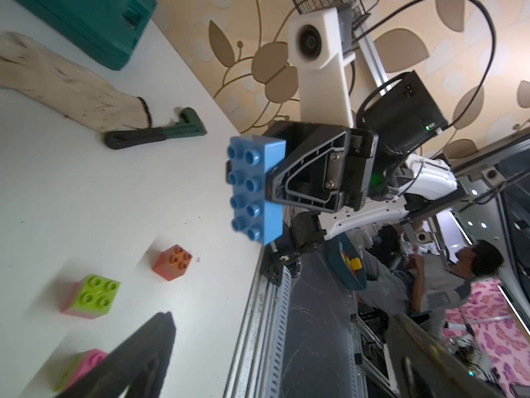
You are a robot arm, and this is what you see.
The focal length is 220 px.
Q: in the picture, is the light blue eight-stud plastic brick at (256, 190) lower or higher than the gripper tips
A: In the picture, the light blue eight-stud plastic brick at (256, 190) appears higher than the gripper tips.
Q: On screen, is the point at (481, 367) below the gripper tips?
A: Yes.
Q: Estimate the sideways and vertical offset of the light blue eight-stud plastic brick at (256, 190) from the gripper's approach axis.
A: Move the gripper 15 mm left and 28 mm up.
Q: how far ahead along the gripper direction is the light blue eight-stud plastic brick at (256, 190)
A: About 68 mm, forward only.
